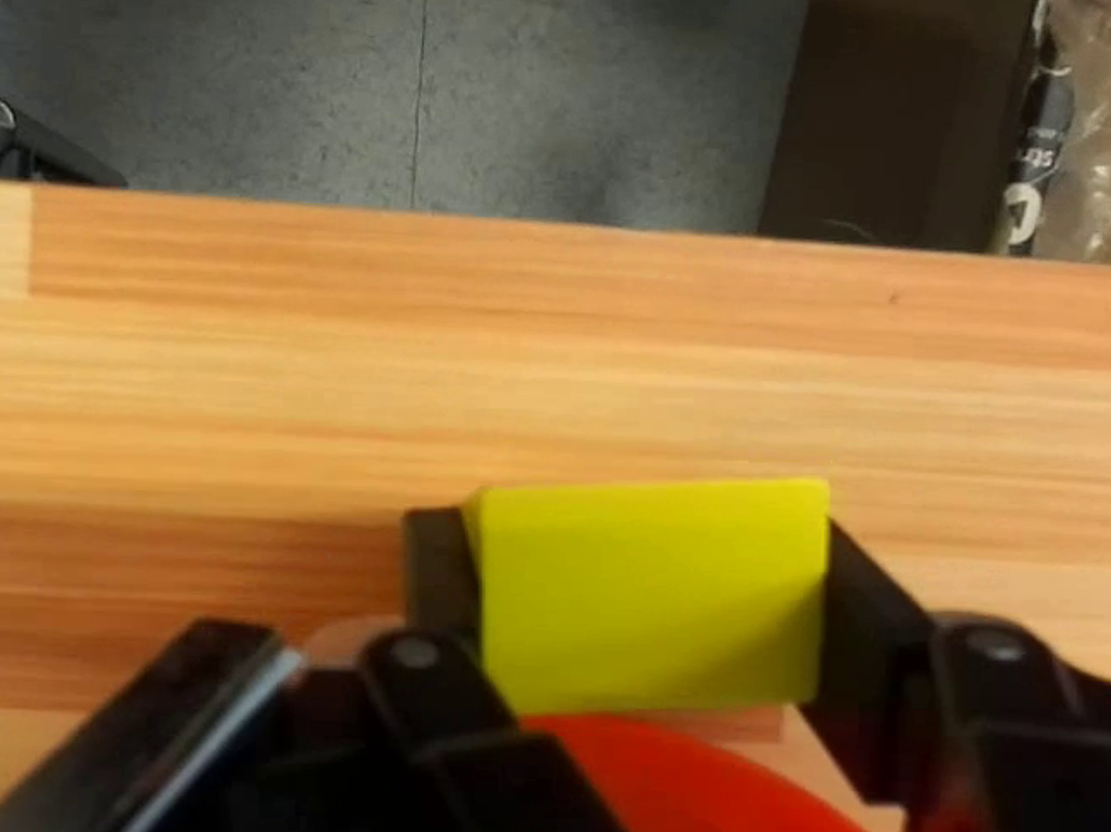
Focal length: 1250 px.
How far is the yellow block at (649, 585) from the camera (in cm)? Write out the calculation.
Real size: about 2.8 cm
Edges: (646, 484), (653, 712)
Size in the image = sqrt((653 - 646)^2 + (712 - 484)^2) = 228 px
Distance = focal length * real size / size in the image = 1250 * 2.8 / 228 = 15.4 cm
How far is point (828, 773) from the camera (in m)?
0.19
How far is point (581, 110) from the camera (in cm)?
73.8
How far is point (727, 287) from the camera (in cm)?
19.2
